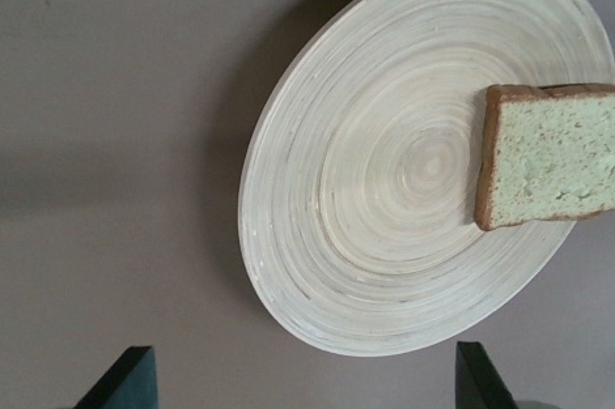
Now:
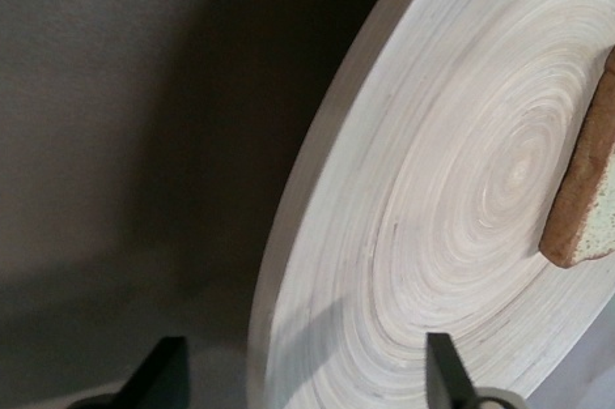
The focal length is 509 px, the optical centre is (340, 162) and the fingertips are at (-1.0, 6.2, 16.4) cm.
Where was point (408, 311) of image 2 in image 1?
[360, 246]
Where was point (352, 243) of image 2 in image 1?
[298, 199]
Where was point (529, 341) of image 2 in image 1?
[476, 285]
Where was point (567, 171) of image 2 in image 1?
[481, 167]
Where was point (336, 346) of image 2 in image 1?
[301, 252]
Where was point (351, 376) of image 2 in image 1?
[317, 274]
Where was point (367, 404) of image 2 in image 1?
[332, 294]
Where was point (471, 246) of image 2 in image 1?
[404, 212]
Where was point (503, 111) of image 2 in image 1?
[400, 132]
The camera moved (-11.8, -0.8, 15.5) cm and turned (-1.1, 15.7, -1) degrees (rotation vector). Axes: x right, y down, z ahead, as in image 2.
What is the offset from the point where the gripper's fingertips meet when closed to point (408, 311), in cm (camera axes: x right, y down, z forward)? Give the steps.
In image 1: (360, 246)
Lens distortion: small
Corrected for the turn = (360, 246) rotated by (1.1, -15.7, 1) degrees = (217, 237)
Disparity in x = 217 - 408 = -191 px
Pixels from centre = 217 - 340 = -123 px
Depth = (focal length × move right - pixels from centre × move ahead) / disparity = (509 × (-11.8) - (-123) × 15.5) / (-191) = (-6006.2 - (-1906.5)) / (-191) = -4099.7 / (-191) = 21.5 cm
Right of the camera = (x - centre x) × depth / focal length = (408 - 340) × 21.5 / 509 = 2.9 cm
Down from the camera = (y - centre y) × depth / focal length = (311 - 162) × 21.5 / 509 = 6.3 cm
From the fingertips = (right, down, depth) - fingertips = (2.9, 6.3, 21.5) - (-1.0, 6.2, 16.4) = (3.9, 0.1, 5.1) cm
Between the fingers? no
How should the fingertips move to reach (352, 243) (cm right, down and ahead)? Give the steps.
In image 1: (298, 199)
Lens distortion: small
Corrected for the turn = (298, 199) rotated by (1.1, -15.7, 1) degrees = (150, 189)
Disparity in x = 150 - 352 = -202 px
Pixels from centre = 150 - 340 = -190 px
Depth = (focal length × move right - pixels from centre × move ahead) / disparity = (509 × (-11.8) - (-190) × 15.5) / (-202) = (-6006.2 - (-2945)) / (-202) = -3061.2 / (-202) = 15.2 cm
Right of the camera = (x - centre x) × depth / focal length = (352 - 340) × 15.2 / 509 = 0.4 cm
Down from the camera = (y - centre y) × depth / focal length = (243 - 162) × 15.2 / 509 = 2.4 cm
From the fingertips = (right, down, depth) - fingertips = (0.4, 2.4, 15.2) - (-1.0, 6.2, 16.4) = (1.4, -3.8, -1.2) cm
Between the fingers? no
